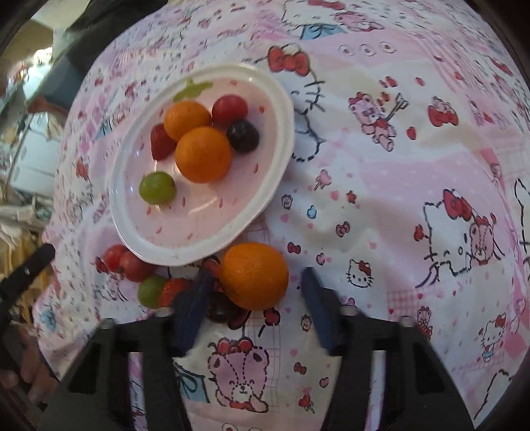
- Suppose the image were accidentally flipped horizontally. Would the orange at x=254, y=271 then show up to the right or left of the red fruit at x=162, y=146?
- Left
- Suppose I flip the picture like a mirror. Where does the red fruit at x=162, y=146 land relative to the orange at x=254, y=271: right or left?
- Right
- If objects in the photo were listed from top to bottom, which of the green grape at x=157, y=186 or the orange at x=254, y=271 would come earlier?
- The green grape
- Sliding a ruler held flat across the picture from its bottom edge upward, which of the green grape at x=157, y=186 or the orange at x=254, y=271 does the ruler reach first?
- The orange
